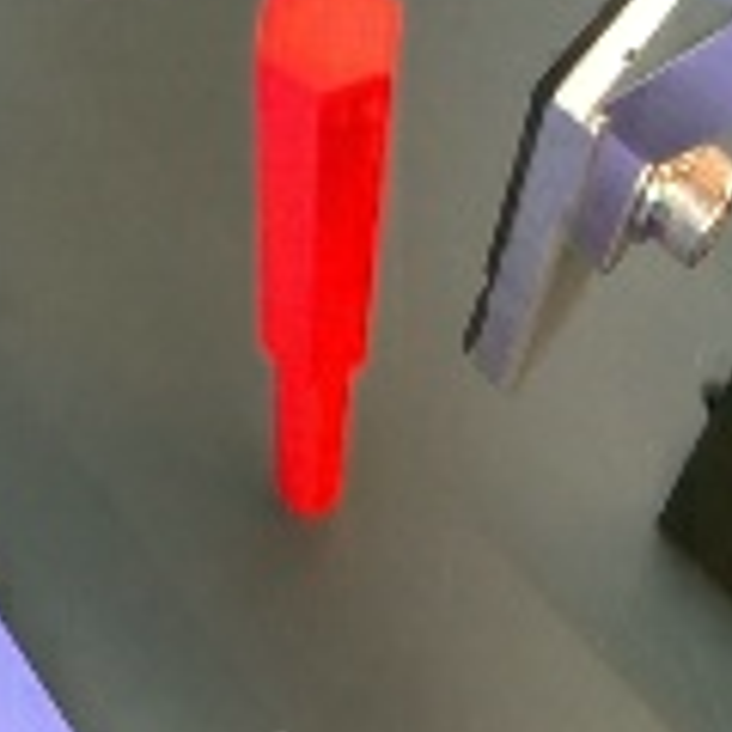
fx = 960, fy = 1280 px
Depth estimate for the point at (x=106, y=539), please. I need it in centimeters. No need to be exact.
21 centimeters
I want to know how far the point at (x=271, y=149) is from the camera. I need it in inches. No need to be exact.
6 inches
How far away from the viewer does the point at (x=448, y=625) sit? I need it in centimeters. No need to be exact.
21 centimeters
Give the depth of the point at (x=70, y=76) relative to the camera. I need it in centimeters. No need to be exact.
27 centimeters
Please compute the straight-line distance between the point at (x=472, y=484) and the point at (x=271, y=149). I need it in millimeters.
97 millimeters
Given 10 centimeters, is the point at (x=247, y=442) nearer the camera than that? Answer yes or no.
No
